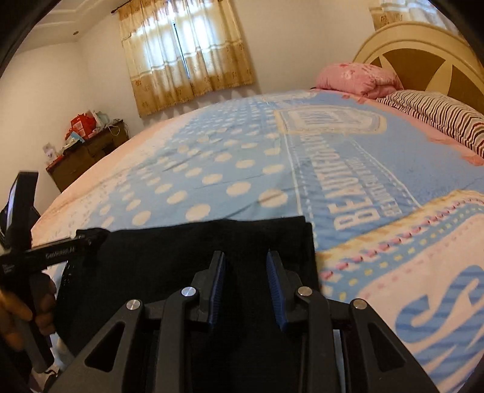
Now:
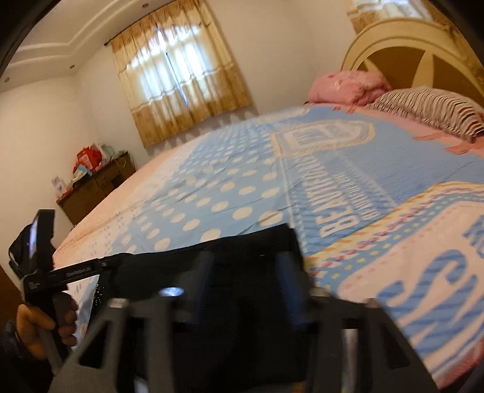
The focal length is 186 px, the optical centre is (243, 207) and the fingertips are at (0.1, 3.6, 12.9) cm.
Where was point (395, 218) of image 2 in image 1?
[419, 219]
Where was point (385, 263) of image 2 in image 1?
[411, 272]
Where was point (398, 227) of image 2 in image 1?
[423, 230]
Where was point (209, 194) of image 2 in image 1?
[202, 164]
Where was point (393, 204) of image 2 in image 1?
[416, 203]
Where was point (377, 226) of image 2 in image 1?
[400, 226]
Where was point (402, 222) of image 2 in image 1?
[427, 225]
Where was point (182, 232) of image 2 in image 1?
[166, 205]
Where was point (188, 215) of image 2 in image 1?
[174, 186]
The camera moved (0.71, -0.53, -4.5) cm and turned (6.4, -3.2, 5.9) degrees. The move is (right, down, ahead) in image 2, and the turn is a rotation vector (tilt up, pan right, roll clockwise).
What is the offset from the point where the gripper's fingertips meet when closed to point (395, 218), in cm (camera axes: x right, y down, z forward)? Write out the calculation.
Same point in image 1: (419, 219)
Lens distortion: too large to triangulate
Depth ≈ 14.6 cm
Right of the camera ≈ 15.8 cm
Down from the camera ≈ 1.1 cm
From the fingertips = (right, down, depth) - fingertips = (15.8, 1.1, 14.6) - (0.1, 3.6, 12.9) = (15.7, -2.5, 1.7) cm
Between the fingers? no
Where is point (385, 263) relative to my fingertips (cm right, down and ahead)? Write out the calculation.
Same point in image 1: (411, 272)
Lens distortion: too large to triangulate
Depth ≈ 12.0 cm
Right of the camera ≈ 12.2 cm
Down from the camera ≈ 4.8 cm
From the fingertips = (right, down, depth) - fingertips = (12.2, 4.8, 12.0) - (0.1, 3.6, 12.9) = (12.1, 1.2, -0.9) cm
Between the fingers? no
